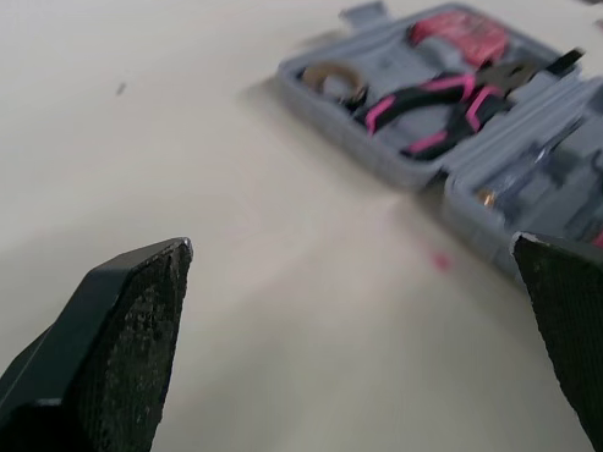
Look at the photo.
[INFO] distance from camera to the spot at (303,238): 23 centimetres.
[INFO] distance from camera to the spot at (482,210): 23 centimetres.
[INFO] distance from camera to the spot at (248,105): 29 centimetres.
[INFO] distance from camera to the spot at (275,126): 28 centimetres.
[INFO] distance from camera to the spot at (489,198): 24 centimetres.
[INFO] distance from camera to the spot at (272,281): 21 centimetres.
